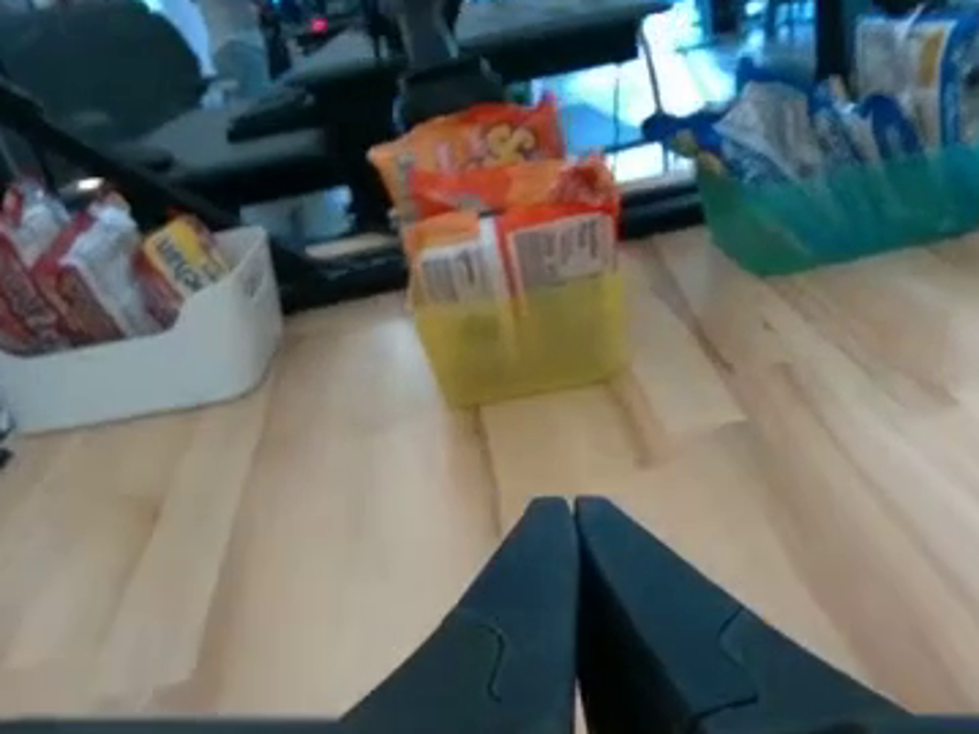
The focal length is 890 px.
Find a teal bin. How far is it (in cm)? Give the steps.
Pixel: (863, 211)
Edges: (850, 168), (860, 255)
Size in pixels = √((860 − 850)² + (255 − 168)²) = 88 px
Physical size ≈ 6.0 cm
Depth = focal length × physical size / size in pixels = 890 × 6.0 / 88 = 60.7 cm
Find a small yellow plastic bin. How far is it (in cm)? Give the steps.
Pixel: (530, 345)
Edges: (429, 357), (626, 326)
Size in pixels = √((626 − 429)² + (357 − 326)²) = 199 px
Physical size ≈ 11.3 cm
Depth = focal length × physical size / size in pixels = 890 × 11.3 / 199 = 50.5 cm
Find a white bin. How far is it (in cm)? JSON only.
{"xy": [194, 364], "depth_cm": 58.0}
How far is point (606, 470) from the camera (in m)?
0.44
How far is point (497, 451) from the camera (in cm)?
47.4
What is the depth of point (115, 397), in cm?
59.2
